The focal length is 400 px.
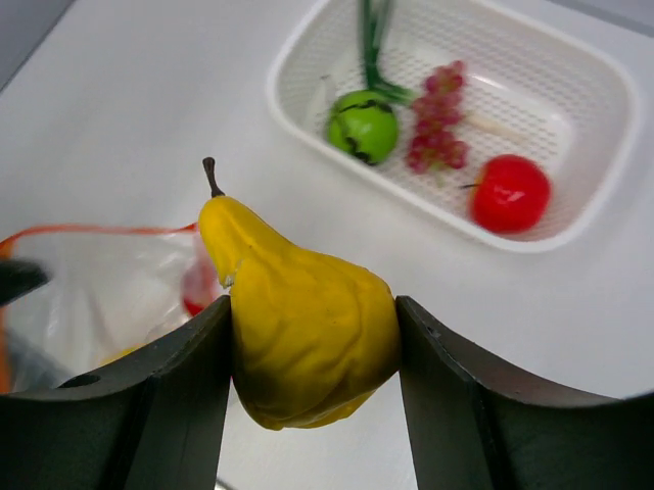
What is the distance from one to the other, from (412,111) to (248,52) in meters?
0.237

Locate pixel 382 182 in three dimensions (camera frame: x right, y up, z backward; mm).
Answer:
(54, 64, -386)

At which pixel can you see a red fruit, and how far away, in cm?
[510,192], 38.6 cm

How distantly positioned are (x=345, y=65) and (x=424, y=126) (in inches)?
5.83

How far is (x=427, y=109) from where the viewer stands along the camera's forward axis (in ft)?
1.453

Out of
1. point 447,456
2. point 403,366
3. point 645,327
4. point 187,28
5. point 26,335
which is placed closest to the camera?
point 447,456

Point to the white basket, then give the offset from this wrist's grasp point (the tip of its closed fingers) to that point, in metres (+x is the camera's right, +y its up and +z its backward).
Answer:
(307, 61), offset (-0.020, 0.241, -0.323)

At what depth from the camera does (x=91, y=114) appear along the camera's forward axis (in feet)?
1.757

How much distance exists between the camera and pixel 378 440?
0.409 metres

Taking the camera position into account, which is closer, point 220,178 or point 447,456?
point 447,456

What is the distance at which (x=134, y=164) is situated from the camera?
0.511 m

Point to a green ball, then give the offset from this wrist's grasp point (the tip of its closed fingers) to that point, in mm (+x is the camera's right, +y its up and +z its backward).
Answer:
(364, 126), offset (42, 145, -259)

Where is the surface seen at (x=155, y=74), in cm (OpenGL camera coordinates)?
(-23.4, 23.9, -54.4)

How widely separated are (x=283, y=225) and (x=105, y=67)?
0.351 meters

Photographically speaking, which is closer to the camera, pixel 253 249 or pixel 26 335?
pixel 253 249

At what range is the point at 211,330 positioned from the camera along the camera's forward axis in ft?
0.347

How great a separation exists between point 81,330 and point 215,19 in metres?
0.448

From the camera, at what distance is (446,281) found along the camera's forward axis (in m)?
0.442

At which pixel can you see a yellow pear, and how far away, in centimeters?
[296, 323], 11.2 centimeters

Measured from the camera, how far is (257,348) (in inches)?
4.46

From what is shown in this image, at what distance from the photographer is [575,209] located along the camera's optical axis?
1.236ft
